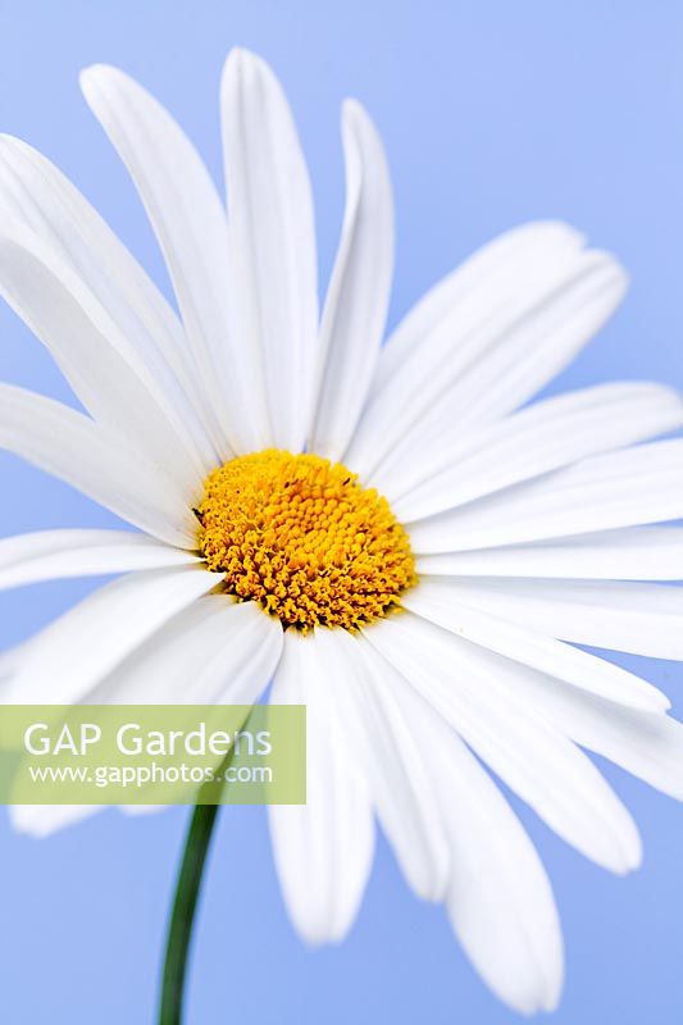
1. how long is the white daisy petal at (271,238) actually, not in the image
0.028 meters
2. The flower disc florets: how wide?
0.015 meters
